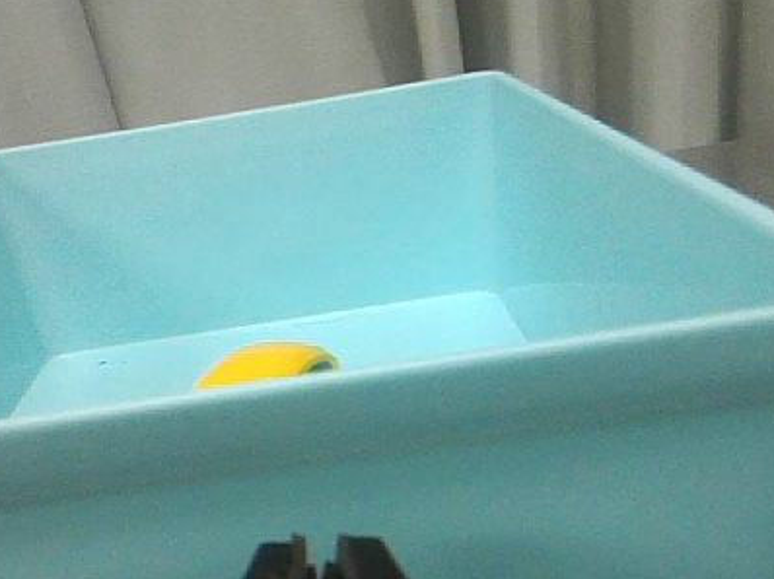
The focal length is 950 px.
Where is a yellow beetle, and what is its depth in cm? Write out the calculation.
Pixel: (269, 364)
Edges: (210, 369), (327, 351)
Apparent span = sqrt((327 - 210)^2 + (369 - 351)^2) = 118 px
Physical span: about 4.0 cm
Depth = focal length * physical span / apparent span = 950 * 4.0 / 118 = 32.2 cm
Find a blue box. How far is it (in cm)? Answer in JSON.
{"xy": [512, 543], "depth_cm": 15.2}
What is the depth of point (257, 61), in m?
0.624
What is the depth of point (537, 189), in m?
0.343
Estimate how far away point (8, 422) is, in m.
0.141
